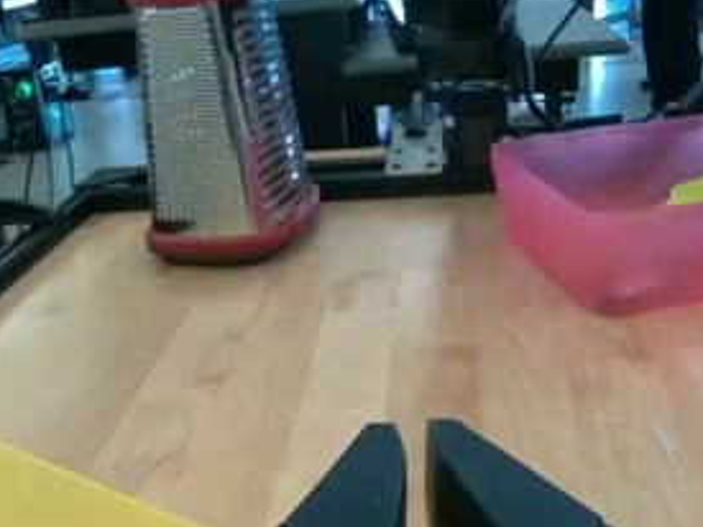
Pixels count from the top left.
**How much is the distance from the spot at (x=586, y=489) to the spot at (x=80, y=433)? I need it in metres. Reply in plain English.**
I'd say 0.254 meters.

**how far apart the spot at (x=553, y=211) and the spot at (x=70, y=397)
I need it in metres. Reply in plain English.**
Roughly 0.310 meters in a straight line.

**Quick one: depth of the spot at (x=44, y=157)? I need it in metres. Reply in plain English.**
About 4.766 meters from the camera.

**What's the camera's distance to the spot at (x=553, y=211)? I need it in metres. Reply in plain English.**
Looks like 0.519 meters.

